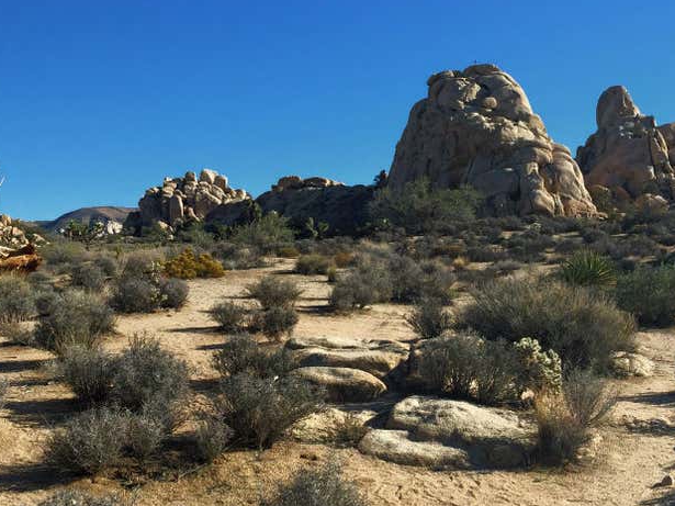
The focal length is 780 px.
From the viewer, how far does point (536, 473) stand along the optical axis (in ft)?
24.7

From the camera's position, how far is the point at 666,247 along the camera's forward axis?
105 ft

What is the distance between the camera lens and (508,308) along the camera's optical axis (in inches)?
459

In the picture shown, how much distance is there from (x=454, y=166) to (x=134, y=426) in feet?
174

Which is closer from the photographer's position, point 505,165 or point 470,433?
point 470,433

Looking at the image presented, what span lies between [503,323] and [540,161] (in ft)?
146

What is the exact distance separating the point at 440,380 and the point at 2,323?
646cm

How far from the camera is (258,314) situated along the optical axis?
13.8 m

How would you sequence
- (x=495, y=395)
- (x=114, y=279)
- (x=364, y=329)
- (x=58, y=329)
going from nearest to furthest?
(x=495, y=395)
(x=58, y=329)
(x=364, y=329)
(x=114, y=279)

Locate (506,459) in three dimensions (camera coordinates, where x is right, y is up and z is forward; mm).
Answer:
(1725, -2085, 7744)

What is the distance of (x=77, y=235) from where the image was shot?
53.4 metres

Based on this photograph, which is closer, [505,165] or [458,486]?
[458,486]

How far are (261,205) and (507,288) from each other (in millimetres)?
67711

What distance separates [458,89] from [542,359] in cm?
5335

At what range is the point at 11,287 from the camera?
50.4 feet

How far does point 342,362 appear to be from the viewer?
1013cm

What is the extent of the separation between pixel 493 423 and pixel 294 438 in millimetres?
2046

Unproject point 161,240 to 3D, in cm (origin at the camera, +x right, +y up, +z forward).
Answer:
(-905, 71, 4682)

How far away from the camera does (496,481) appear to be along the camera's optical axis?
7.34 meters

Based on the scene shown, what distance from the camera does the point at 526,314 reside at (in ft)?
37.1

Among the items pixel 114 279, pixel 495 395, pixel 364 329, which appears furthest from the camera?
pixel 114 279

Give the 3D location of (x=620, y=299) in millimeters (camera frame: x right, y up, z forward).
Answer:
(5672, -939, 14840)

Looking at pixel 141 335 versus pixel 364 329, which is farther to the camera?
pixel 364 329
